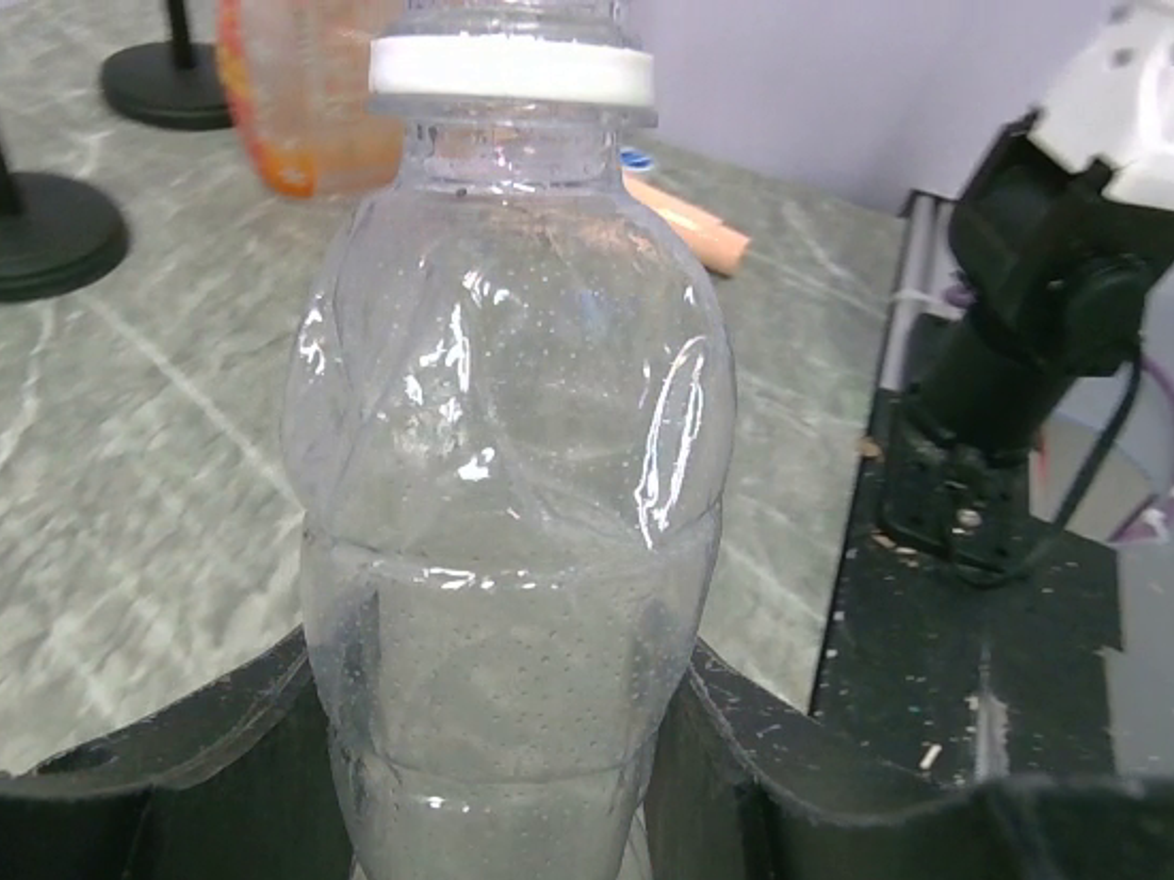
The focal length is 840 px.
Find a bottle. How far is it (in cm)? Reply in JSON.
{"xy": [508, 410], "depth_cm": 8.3}
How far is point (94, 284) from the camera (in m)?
0.431
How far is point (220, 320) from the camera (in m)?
0.425
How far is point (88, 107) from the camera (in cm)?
55.6
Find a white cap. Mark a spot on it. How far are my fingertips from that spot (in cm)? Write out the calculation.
Where the fingertips would meet: at (511, 616), depth: about 14.9 cm
White cap: at (412, 64), depth: about 8.0 cm
Forward = object depth - fingertip depth = 8.0 - 14.9 = -6.9 cm
Right of the fingertips: about -0.7 cm
Down from the fingertips: about -6.1 cm
Distance = sqrt(forward^2 + right^2 + down^2) = sqrt((-6.9)^2 + (-0.7)^2 + (-6.1)^2) = 9.2 cm
